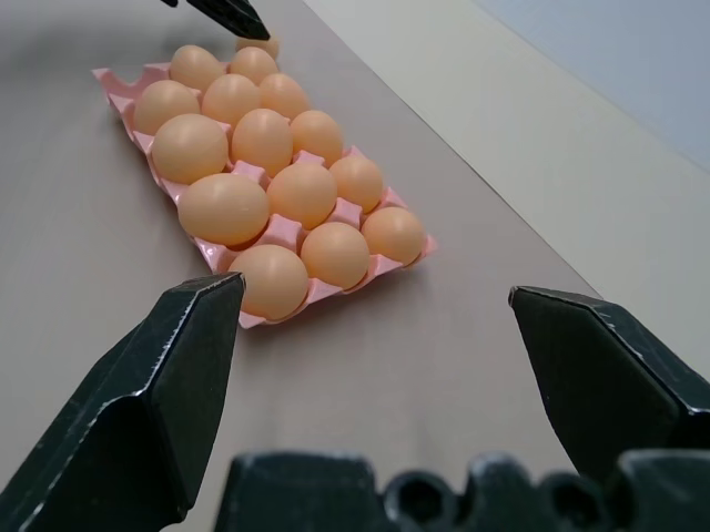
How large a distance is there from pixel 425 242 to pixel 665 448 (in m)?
0.229

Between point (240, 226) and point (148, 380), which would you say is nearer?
point (148, 380)

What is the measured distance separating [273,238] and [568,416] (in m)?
0.188

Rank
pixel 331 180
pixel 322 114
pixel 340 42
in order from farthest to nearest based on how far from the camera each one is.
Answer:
pixel 340 42
pixel 322 114
pixel 331 180

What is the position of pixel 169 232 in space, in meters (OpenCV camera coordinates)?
(-0.111, -0.020, 0.268)

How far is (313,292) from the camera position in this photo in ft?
0.749

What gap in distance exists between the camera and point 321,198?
0.260 meters

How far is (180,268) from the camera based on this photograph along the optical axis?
25.3 cm

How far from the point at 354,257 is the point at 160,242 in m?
0.118

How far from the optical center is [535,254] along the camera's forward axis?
0.354 metres

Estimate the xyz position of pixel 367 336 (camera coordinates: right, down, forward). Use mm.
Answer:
(11, 42, 255)

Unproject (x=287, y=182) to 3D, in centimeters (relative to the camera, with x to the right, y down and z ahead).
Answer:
(-3.6, -4.8, 25.8)

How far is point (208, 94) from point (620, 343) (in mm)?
299

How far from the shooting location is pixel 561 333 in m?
0.081

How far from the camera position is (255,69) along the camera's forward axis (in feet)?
1.119

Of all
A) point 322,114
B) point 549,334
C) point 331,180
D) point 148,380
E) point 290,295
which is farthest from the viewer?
point 322,114

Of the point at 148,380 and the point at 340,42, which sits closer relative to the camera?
the point at 148,380

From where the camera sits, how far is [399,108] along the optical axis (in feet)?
1.503

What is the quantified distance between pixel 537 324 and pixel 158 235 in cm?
23.5

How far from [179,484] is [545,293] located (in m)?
0.075

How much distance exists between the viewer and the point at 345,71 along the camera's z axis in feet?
1.564

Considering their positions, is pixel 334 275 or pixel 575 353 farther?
pixel 334 275

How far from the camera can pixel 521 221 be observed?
1.254ft
